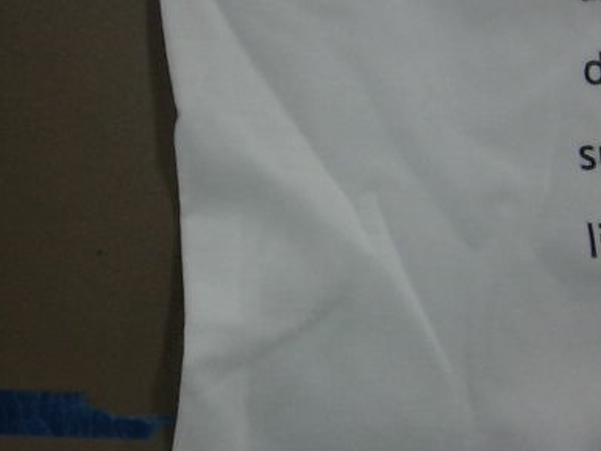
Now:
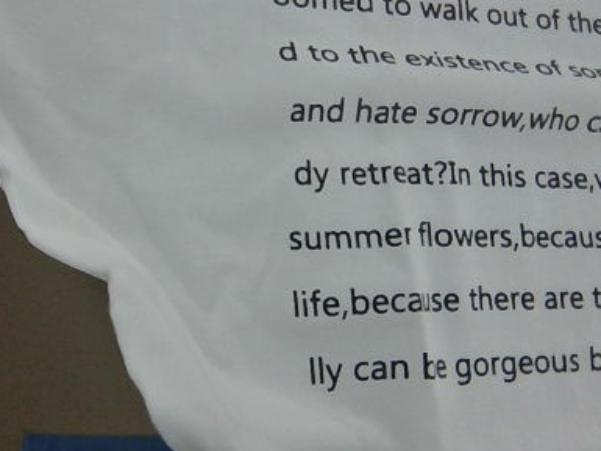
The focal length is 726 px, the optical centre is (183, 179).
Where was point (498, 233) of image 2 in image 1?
out of view
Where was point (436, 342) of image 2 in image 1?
out of view
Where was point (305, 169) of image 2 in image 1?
[597, 63]
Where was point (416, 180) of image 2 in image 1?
out of view
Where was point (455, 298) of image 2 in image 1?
out of view
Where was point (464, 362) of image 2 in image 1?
out of view
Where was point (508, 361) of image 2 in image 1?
out of view
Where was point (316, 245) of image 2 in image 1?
out of view
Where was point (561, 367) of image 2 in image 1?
out of view
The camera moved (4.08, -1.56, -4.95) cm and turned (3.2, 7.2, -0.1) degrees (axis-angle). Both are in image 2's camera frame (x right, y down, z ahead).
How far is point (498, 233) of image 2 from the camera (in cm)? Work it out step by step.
Match in image 1: out of view, so can't triangulate
Depth by eye ≈ 26.5 cm
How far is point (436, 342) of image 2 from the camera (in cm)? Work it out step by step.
Match in image 1: out of view, so can't triangulate
Depth by eye ≈ 24.9 cm
